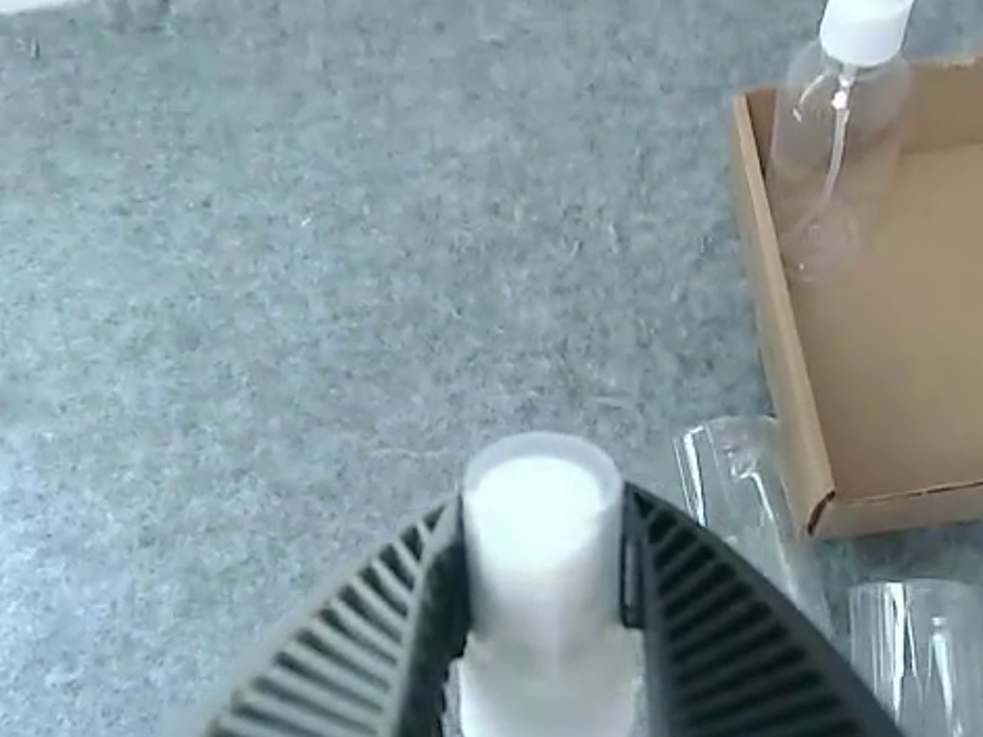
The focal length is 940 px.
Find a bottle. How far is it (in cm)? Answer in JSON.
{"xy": [844, 94], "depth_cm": 28.9}
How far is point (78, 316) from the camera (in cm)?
40.0
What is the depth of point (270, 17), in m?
0.460
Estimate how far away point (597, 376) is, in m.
0.360
